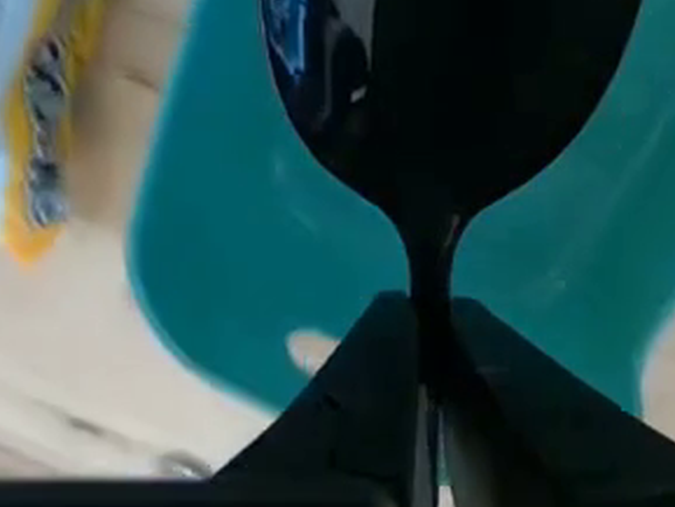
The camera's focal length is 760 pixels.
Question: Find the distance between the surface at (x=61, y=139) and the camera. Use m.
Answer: 0.178

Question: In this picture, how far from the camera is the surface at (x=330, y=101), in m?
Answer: 0.089

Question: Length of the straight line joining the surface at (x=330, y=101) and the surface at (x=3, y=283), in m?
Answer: 0.171

